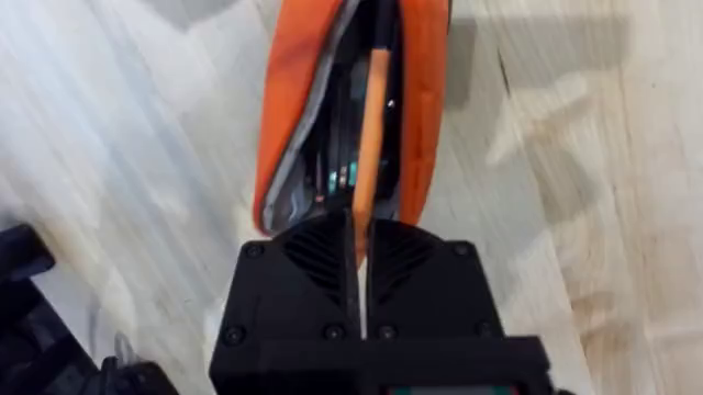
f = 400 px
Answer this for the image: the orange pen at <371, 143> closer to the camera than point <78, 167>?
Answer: yep
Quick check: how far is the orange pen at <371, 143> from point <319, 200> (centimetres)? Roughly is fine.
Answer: About 9cm apart.
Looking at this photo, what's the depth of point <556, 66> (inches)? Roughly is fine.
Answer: Approximately 10in.
